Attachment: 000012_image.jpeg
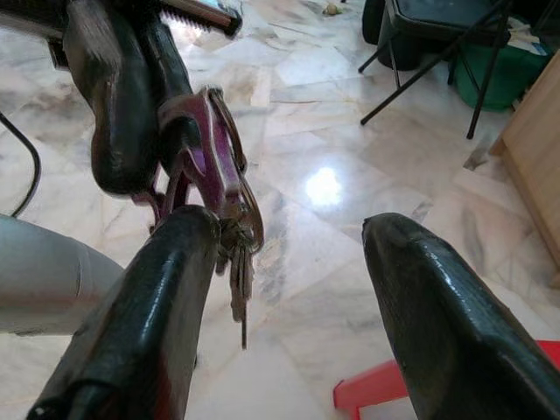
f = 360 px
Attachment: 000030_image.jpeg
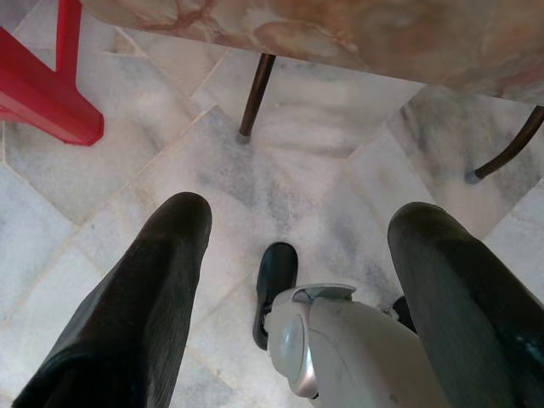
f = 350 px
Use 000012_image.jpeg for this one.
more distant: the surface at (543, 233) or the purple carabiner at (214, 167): The surface at (543, 233).
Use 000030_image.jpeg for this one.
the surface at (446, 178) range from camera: 0.702 meters.
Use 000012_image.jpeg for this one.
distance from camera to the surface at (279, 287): 0.947 meters.
